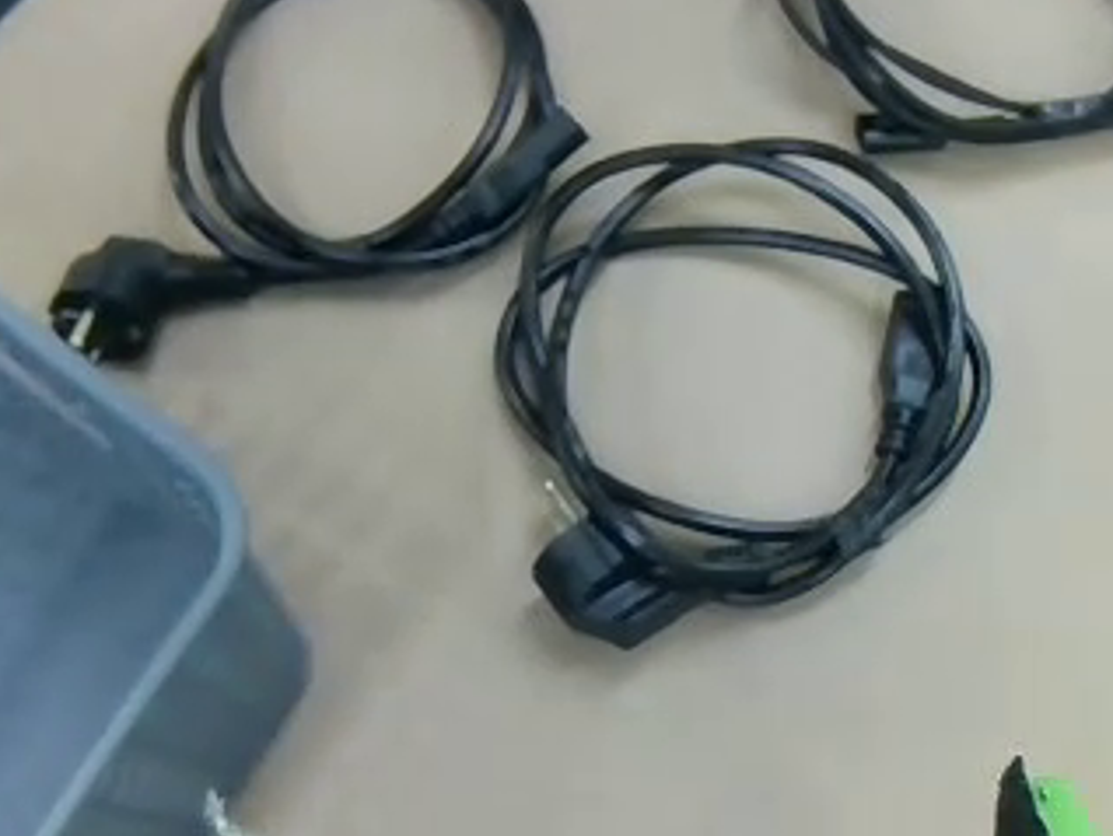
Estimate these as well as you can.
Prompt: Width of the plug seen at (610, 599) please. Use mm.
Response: 27

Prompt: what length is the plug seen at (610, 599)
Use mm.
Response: 41

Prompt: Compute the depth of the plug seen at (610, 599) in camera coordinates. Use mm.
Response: 371

